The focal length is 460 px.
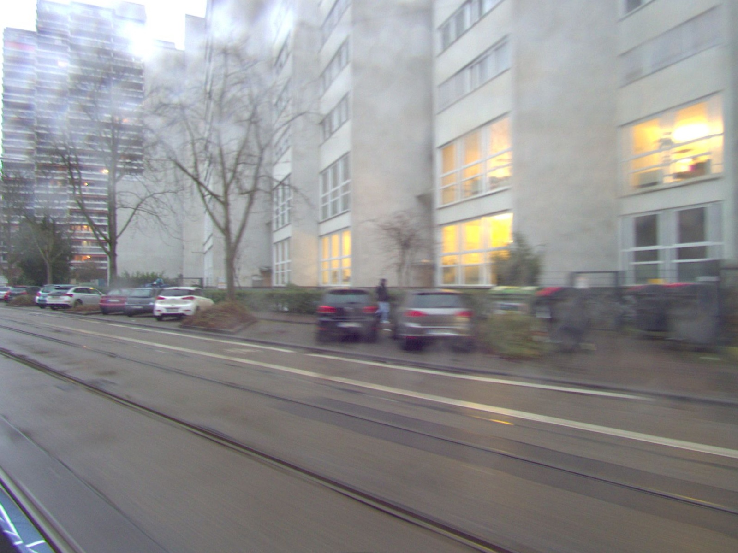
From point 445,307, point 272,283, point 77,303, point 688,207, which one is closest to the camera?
point 445,307

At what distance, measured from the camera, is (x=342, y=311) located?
39.4ft

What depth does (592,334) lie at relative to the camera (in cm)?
984

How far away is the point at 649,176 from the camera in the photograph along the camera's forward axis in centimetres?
1863

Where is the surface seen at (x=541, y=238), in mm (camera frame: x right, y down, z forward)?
(6617, -1441, 17714)

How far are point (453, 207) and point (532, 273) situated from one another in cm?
675

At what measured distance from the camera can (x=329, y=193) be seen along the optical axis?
25893 millimetres

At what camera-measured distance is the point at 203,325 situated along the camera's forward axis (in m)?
15.6

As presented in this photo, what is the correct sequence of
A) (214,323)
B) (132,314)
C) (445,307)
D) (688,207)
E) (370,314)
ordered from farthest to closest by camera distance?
(132,314) > (688,207) > (214,323) > (370,314) > (445,307)

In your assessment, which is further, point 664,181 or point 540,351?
point 664,181

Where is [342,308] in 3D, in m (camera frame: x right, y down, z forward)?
(-0.68, 0.83, 12.05)

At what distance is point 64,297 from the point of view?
89.7ft

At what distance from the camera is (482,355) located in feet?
33.9

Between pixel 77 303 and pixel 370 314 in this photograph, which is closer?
pixel 370 314

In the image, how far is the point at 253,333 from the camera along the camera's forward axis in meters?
15.3

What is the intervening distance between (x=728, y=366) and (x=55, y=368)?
12086 mm

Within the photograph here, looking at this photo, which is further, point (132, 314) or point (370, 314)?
point (132, 314)

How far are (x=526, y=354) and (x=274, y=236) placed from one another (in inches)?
965

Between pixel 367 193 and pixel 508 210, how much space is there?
750 centimetres

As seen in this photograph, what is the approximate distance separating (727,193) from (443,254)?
11.2m

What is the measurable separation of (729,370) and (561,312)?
295cm

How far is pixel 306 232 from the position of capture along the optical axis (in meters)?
27.1

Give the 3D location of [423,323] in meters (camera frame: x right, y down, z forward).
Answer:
(1.22, 1.02, 10.36)
